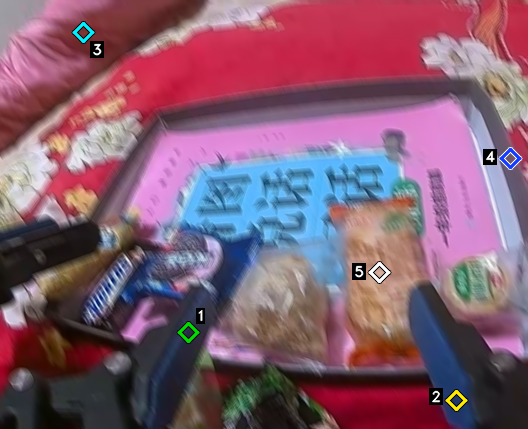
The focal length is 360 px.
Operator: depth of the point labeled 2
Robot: 0.068 meters
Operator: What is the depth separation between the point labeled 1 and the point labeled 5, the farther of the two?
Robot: 0.066 meters
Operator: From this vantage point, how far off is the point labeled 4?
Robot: 0.181 meters
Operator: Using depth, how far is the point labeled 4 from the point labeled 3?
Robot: 0.772 meters
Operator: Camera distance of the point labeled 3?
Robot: 0.615 meters
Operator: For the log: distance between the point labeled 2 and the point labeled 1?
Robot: 0.074 meters
